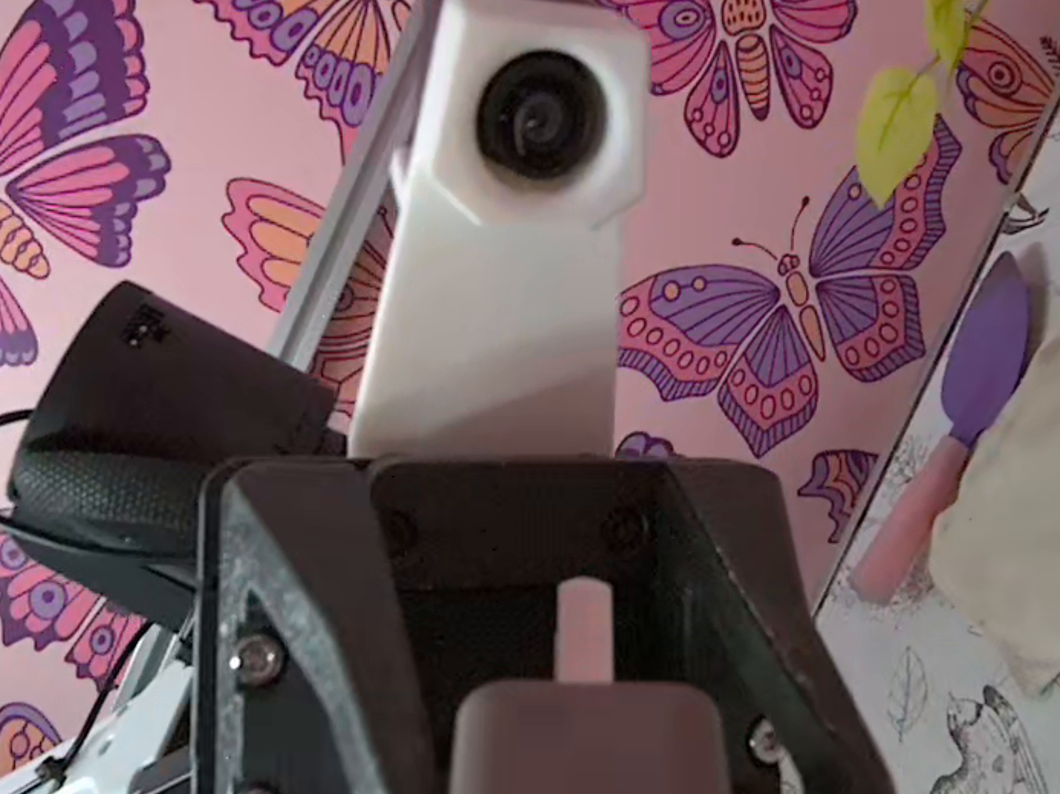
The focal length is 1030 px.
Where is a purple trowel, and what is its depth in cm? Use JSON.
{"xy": [998, 325], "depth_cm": 60.8}
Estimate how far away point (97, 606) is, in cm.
71.5
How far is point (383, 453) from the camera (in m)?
0.188
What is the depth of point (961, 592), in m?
0.553
